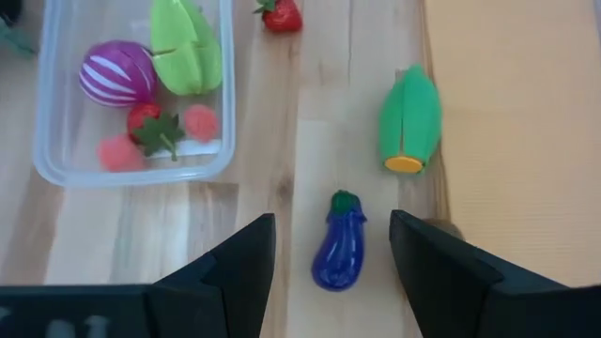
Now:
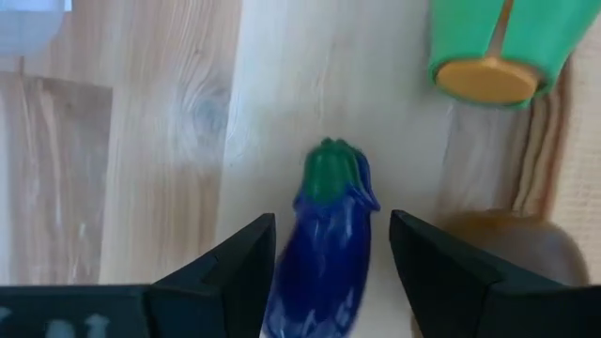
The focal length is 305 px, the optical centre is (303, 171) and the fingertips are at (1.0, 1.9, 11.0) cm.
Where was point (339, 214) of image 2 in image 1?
[346, 222]
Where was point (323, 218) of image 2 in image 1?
[340, 224]
